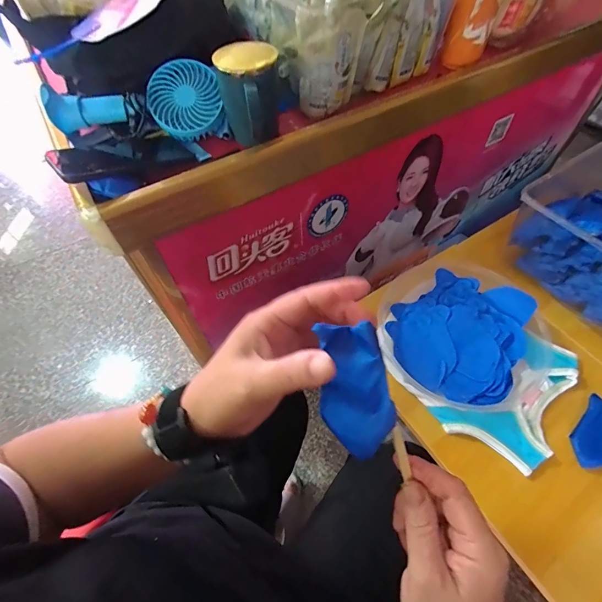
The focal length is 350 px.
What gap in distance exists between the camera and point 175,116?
477 mm

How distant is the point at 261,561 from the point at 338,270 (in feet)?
1.818

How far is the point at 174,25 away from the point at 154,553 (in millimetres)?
575

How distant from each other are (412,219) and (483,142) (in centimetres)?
20.7

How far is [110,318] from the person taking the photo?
3.590 feet

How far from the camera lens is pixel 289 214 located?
1.898 feet

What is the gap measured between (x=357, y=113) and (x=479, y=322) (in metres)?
0.353

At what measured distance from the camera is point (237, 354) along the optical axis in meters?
0.232

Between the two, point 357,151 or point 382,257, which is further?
point 382,257

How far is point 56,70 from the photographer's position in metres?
0.483

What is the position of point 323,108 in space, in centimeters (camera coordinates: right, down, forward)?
(3.3, -28.0, 50.7)

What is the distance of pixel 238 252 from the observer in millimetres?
577

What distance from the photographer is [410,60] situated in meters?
0.543

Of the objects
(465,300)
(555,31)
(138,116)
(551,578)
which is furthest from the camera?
(555,31)

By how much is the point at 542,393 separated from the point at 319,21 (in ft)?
1.838

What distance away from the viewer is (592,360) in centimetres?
50.7

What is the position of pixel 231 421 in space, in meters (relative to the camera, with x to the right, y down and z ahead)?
(-0.044, 0.077, 0.222)

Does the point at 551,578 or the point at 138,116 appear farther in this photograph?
the point at 138,116

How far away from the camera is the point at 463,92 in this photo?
0.574 meters

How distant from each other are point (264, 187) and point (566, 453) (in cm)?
52.9

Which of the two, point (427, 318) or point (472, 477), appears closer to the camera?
point (472, 477)

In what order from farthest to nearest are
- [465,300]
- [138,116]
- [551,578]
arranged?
[465,300], [138,116], [551,578]

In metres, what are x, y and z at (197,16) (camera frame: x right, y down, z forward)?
(-0.137, -0.378, 0.463)
